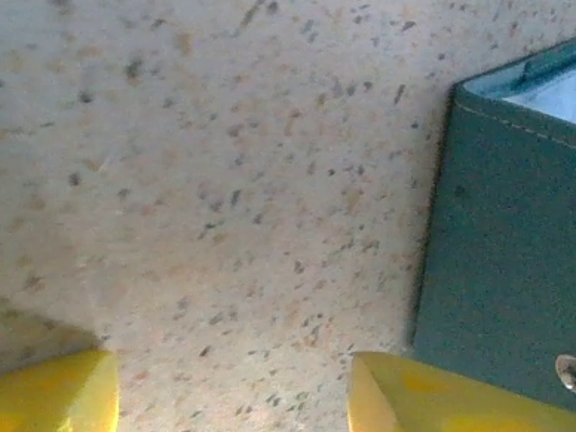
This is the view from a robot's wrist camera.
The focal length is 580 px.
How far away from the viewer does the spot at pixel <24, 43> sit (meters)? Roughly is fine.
0.06
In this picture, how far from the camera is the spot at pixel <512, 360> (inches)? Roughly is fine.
6
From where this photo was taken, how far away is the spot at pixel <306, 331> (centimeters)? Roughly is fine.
14
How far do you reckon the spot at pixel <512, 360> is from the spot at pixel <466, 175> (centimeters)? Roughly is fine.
5
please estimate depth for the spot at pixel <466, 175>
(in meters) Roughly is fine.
0.14
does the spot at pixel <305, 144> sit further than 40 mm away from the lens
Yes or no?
Yes
